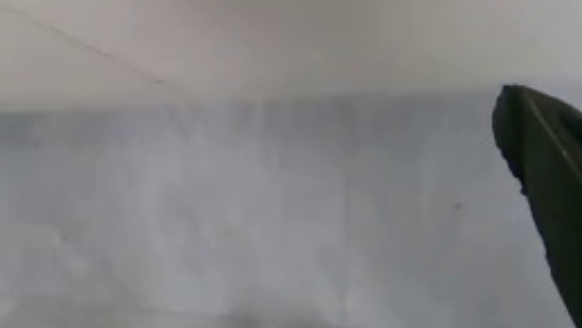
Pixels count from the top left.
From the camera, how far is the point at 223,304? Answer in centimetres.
84.5

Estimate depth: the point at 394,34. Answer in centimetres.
52.8

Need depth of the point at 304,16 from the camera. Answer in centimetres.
48.9

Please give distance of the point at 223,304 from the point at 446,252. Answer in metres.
0.250

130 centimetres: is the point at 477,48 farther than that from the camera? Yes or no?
No.

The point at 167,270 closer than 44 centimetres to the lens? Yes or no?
No.

